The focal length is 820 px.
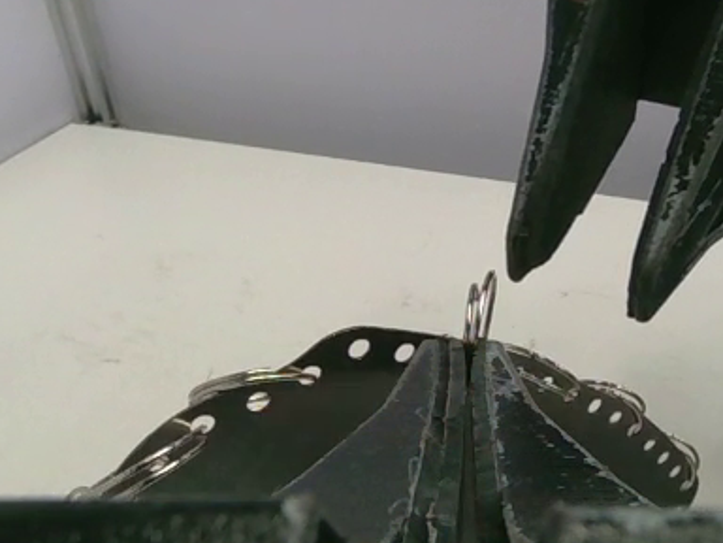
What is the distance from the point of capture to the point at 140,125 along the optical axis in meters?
0.876

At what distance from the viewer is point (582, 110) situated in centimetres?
15.7

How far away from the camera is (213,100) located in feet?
2.690

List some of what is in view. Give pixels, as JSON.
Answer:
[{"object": "band", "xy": [298, 370]}]

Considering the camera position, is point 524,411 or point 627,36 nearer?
point 524,411

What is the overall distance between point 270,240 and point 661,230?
48.2cm

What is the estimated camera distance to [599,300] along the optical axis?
517mm

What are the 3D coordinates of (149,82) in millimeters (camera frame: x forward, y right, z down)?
(841, -205, -187)

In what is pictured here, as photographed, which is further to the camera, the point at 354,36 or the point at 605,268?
the point at 354,36

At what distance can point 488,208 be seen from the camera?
61.9cm

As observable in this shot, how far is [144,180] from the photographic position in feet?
2.306

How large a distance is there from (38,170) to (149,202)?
0.129 metres

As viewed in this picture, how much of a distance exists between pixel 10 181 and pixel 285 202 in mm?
243

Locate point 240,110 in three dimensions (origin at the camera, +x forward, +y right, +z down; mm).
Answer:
(812, -114, -156)

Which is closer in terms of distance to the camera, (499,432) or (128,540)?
(128,540)

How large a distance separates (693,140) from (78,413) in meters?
0.422

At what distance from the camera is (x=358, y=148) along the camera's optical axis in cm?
77.6

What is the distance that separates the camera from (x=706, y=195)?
0.156m
